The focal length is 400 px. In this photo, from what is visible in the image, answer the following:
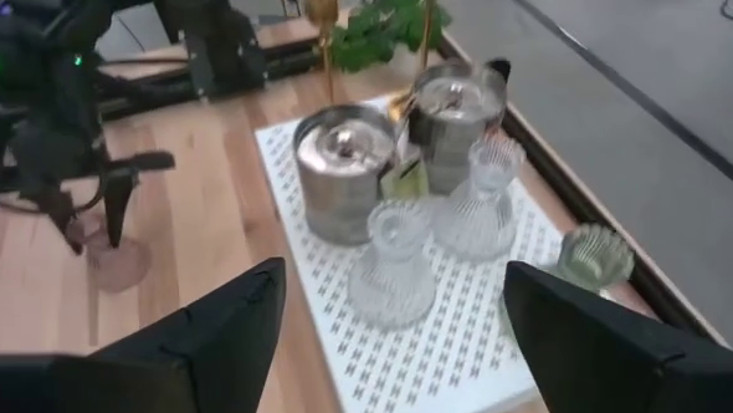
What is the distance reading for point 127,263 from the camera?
1.591 ft

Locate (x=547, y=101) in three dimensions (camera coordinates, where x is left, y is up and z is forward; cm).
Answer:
(-87.3, 50.7, 195.5)

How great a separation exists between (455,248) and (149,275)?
14.34 inches

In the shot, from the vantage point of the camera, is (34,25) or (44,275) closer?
(34,25)

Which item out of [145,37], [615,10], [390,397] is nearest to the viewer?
[390,397]

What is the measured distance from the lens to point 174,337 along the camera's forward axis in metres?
0.062

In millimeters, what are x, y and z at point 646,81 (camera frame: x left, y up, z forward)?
(-1402, 625, 2026)

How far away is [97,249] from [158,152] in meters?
0.164

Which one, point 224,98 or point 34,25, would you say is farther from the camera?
point 224,98

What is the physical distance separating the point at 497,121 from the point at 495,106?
12 mm

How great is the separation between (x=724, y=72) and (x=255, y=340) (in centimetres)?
278.2

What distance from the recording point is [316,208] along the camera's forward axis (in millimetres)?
309

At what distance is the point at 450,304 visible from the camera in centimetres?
31.0

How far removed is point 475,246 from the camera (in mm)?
328

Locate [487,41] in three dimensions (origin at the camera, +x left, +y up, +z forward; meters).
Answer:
(-0.680, 0.925, 2.267)

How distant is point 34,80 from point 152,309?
0.256 m

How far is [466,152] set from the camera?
0.326 meters

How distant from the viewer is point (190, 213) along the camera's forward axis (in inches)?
20.84

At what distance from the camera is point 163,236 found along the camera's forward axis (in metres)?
0.507

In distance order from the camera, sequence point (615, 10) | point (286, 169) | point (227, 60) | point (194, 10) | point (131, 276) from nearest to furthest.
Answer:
point (286, 169) < point (131, 276) < point (194, 10) < point (227, 60) < point (615, 10)

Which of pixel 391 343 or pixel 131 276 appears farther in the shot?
pixel 131 276

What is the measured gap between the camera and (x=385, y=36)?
2.025 ft

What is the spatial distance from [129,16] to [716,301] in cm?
186.9
